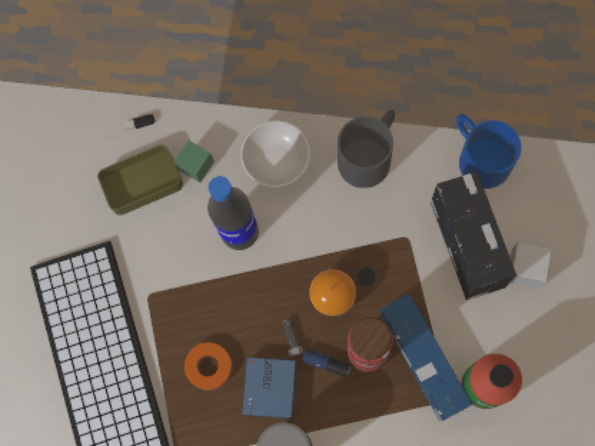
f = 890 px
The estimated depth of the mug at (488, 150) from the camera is 1.4 meters.
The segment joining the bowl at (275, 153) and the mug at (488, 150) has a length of 0.3 meters.
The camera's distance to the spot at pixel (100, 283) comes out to 1.4 meters.
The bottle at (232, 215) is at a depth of 1.2 meters.
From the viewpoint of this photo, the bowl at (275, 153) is 1.4 meters away.
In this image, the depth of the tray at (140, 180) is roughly 1.4 meters.
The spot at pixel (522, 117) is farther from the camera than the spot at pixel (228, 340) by 0.8 meters.
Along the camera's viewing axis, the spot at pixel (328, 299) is 1.3 meters out.
